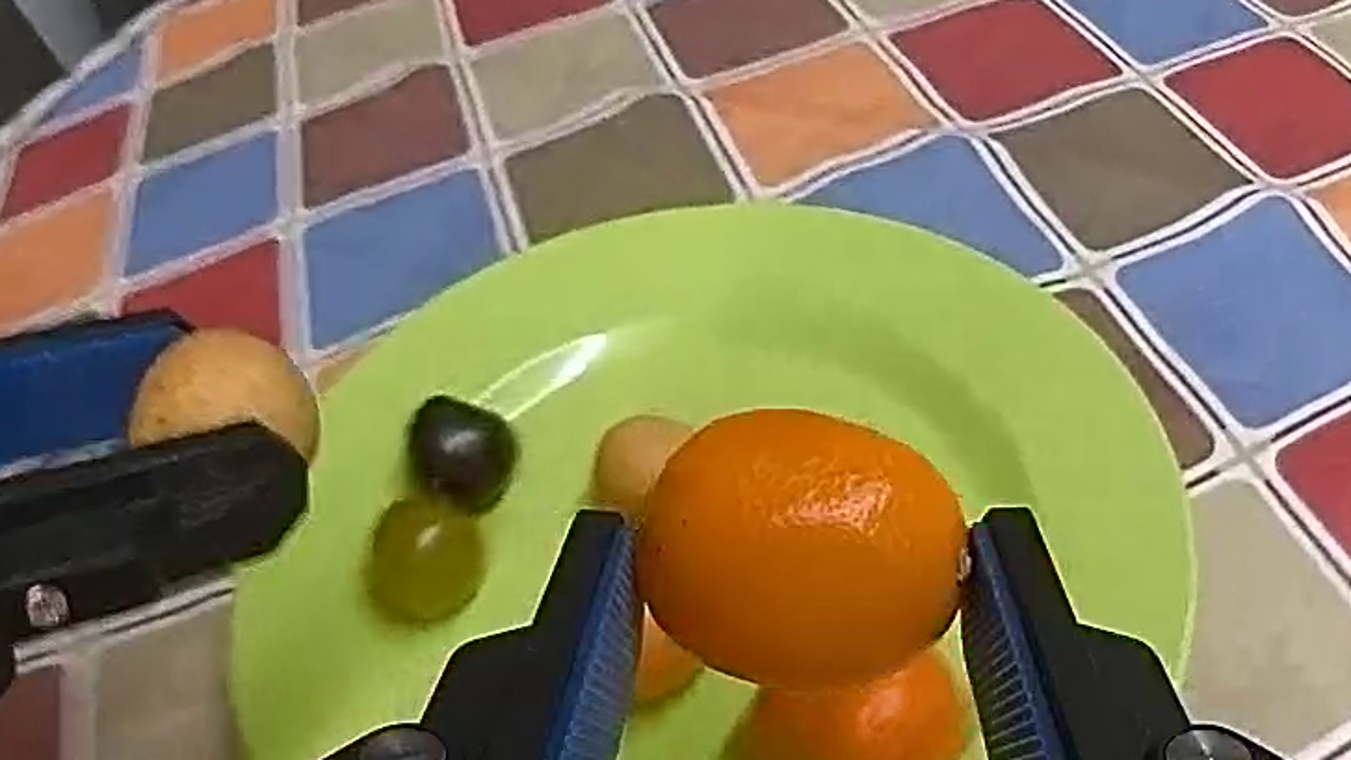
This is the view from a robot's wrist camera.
1. If the speckled tan fruit at (222, 374) got shoved away from the larger orange at (800, 541), would it move to the right from the camera's view?
a) yes b) no
b)
2. Suppose the image were accidentally flipped horizontally. Would the speckled tan fruit at (222, 374) then show up to the right or left of the larger orange at (800, 541)?
a) left b) right
b)
